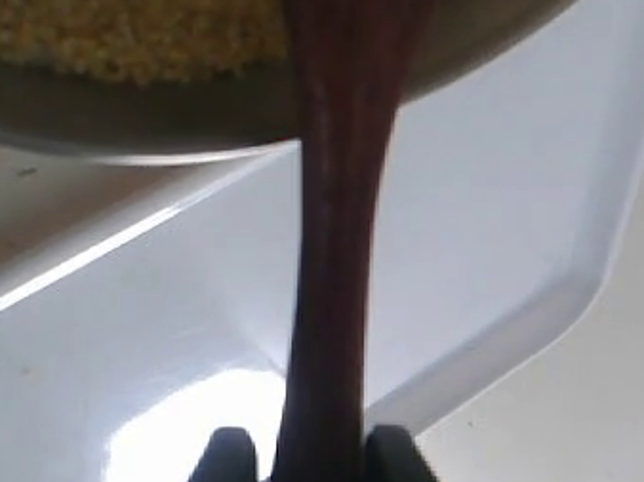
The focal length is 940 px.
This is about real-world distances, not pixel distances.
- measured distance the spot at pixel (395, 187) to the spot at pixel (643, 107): 10.6 centimetres.
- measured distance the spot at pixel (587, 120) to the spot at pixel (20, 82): 24.7 centimetres.
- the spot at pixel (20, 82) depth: 9.7 centimetres.
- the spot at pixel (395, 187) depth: 26.7 centimetres.
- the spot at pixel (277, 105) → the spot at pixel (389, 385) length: 24.5 centimetres.
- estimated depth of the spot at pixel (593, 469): 63.0 centimetres.
